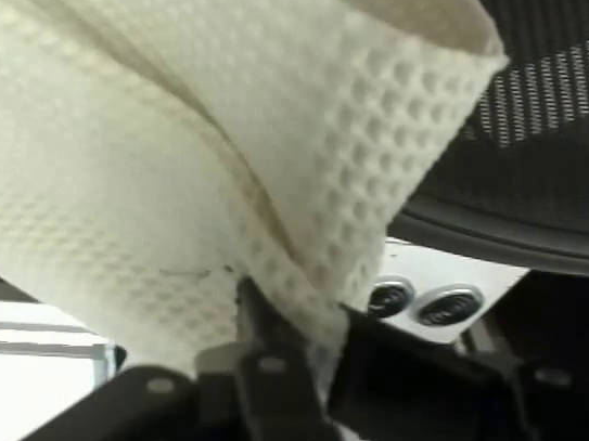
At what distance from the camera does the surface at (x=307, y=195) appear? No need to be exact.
17 centimetres
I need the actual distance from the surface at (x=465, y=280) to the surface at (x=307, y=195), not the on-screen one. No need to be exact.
126 centimetres
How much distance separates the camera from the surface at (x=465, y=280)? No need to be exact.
140 centimetres
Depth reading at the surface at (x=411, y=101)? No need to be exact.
15 centimetres
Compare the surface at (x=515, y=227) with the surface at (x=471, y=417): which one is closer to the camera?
the surface at (x=471, y=417)
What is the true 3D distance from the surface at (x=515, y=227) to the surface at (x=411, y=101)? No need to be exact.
30 centimetres
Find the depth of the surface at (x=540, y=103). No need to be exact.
47 centimetres
